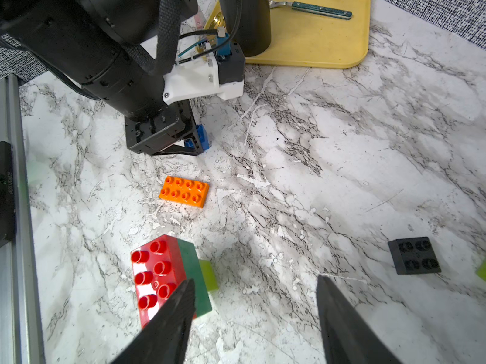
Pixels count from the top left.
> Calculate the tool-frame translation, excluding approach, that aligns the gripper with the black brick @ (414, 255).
160 millimetres to the right and 70 millimetres down
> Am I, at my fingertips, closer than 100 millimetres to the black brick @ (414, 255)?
nope
